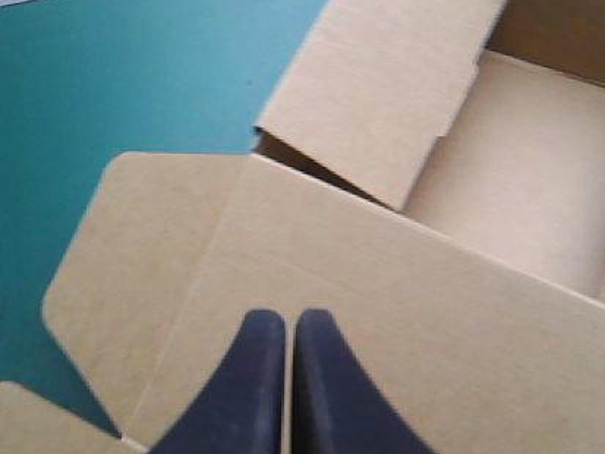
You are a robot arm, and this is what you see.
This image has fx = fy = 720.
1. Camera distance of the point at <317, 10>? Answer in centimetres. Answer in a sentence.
In camera coordinates, the point at <317, 10> has a depth of 59.9 cm.
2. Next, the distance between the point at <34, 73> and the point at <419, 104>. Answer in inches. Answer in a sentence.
Taking depth into account, the point at <34, 73> and the point at <419, 104> are 13.6 in apart.
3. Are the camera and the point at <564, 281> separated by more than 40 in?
No.
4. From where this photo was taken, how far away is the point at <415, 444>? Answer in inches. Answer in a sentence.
The point at <415, 444> appears at a camera distance of 3.3 in.
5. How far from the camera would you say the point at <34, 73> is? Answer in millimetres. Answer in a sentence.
From the viewpoint of this photo, the point at <34, 73> is 608 mm away.
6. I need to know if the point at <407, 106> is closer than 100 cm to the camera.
Yes.
